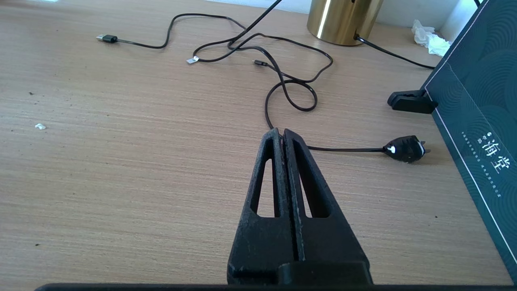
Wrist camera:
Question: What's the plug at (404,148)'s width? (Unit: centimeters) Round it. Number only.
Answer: 4

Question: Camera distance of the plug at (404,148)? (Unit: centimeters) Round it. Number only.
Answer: 30

